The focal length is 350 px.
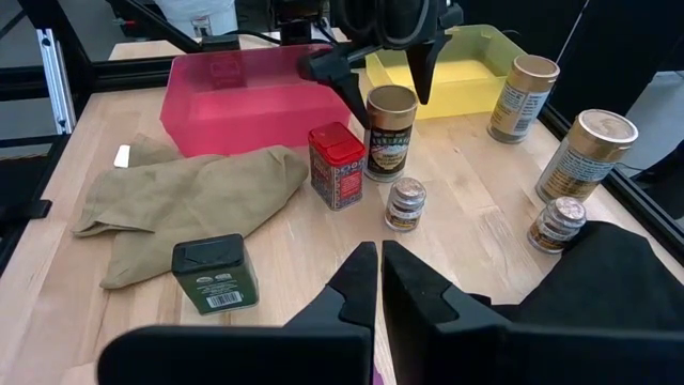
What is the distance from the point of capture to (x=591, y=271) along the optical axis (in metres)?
0.321

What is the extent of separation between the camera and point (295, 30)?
0.588 meters

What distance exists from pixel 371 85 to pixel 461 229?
0.333 m

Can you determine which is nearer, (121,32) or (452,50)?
(452,50)

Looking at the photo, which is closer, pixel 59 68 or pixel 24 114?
pixel 59 68

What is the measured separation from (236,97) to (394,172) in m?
0.311

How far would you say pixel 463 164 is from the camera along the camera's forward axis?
0.489m

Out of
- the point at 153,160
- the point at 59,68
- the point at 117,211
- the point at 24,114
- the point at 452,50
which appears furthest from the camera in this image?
the point at 24,114

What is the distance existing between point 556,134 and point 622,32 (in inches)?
54.32

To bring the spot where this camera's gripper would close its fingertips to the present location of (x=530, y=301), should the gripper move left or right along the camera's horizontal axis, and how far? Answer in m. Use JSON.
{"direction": "right", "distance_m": 0.152}

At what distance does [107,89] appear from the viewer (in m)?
0.592

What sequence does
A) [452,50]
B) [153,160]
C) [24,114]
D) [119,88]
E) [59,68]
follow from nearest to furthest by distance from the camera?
[153,160] < [59,68] < [119,88] < [452,50] < [24,114]

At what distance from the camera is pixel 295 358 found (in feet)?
0.118

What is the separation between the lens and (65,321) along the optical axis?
327 mm

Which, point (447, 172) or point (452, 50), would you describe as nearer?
point (447, 172)

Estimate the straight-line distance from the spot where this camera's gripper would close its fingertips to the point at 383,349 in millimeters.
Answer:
243

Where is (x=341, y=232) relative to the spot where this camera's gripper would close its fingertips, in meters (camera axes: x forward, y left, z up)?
(0.295, 0.014, -0.026)

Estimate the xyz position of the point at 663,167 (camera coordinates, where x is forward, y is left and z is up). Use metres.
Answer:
(1.564, -1.451, 0.122)

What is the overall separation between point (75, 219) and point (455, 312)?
485 millimetres

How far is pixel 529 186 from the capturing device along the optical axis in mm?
463

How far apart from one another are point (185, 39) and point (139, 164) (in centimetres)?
24.9

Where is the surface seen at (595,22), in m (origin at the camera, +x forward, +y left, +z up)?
(1.393, -1.020, 0.694)

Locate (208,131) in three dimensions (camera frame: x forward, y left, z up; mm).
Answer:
(449, 176, 82)

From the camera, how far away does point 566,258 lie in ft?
1.098

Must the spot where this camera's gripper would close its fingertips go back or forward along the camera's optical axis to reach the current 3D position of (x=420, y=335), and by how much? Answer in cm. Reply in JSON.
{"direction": "back", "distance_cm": 4.5}

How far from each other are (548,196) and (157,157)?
51.0cm

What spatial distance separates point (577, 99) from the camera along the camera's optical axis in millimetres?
1693
